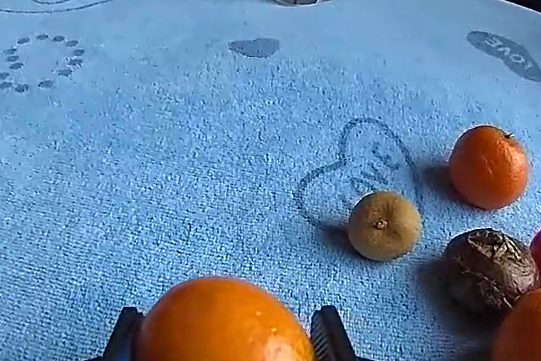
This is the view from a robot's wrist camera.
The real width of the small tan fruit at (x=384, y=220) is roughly 0.026 metres.
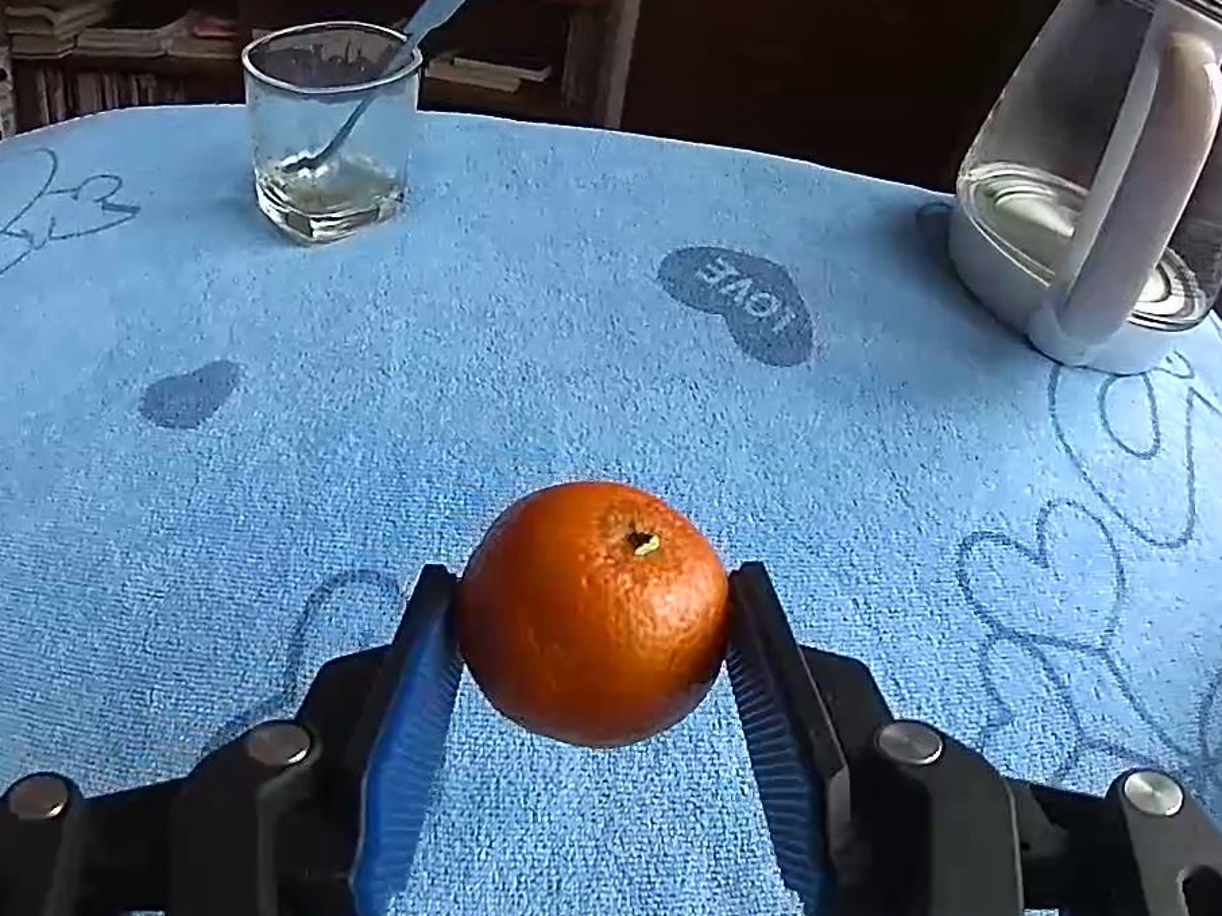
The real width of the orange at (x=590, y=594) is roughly 0.037 metres.
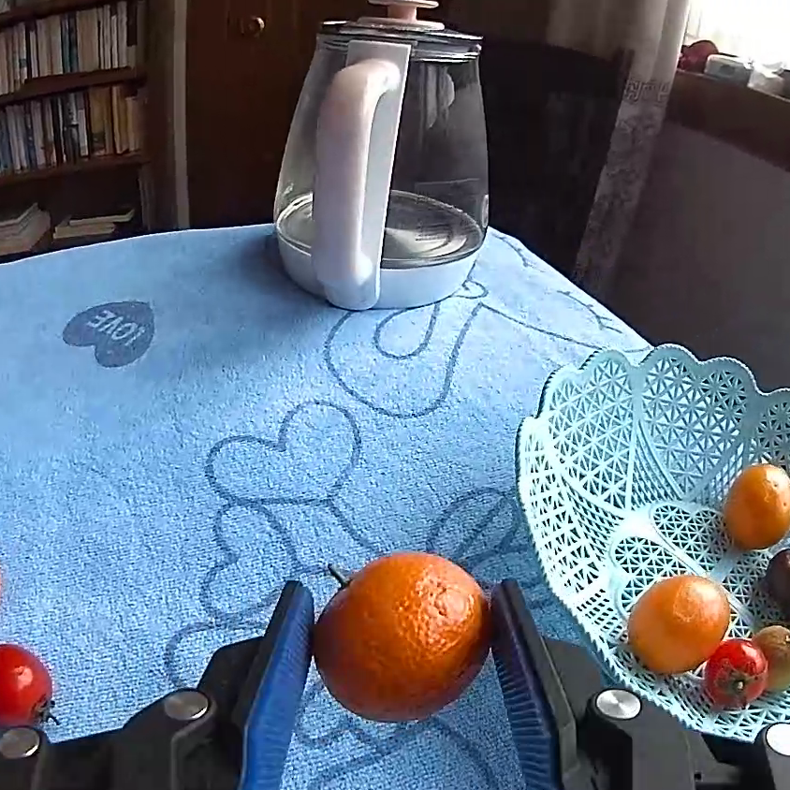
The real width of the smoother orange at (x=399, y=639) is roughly 0.037 metres.
